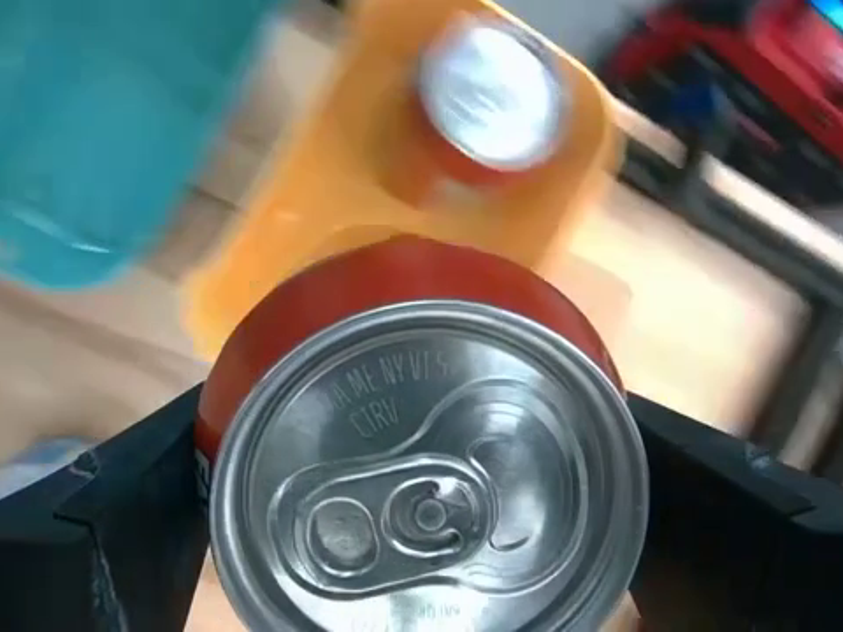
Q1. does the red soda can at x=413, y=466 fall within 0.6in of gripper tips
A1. no

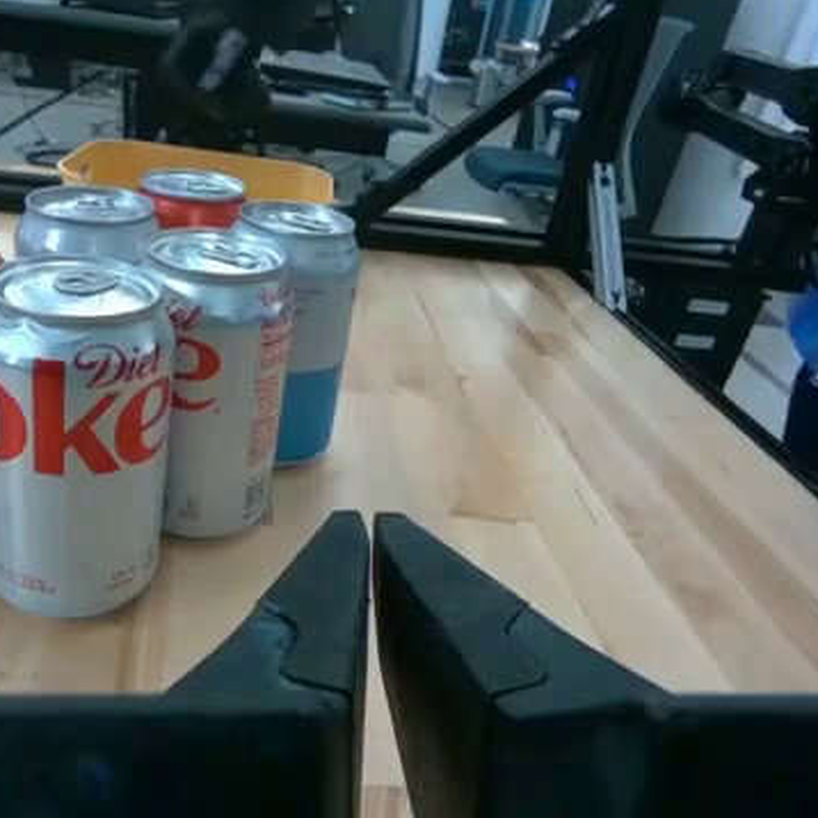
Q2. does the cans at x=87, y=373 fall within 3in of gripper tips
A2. no

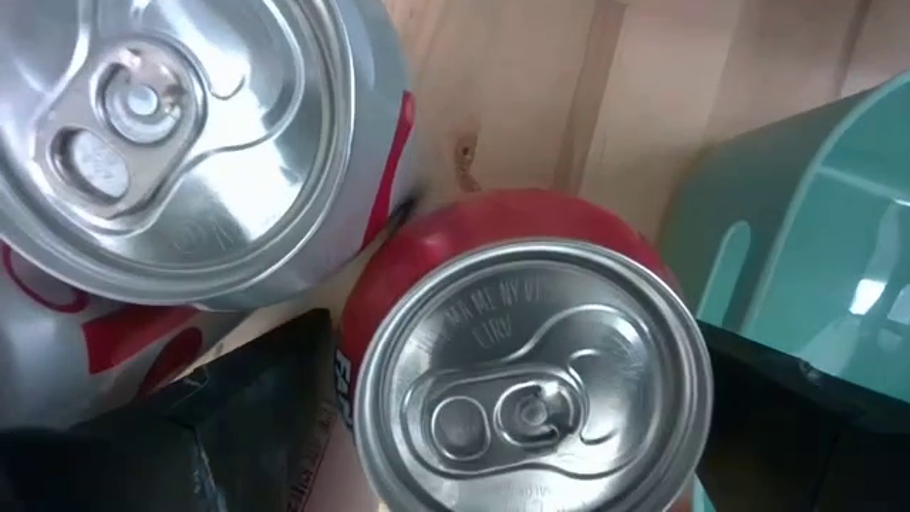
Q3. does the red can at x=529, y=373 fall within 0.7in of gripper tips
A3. no

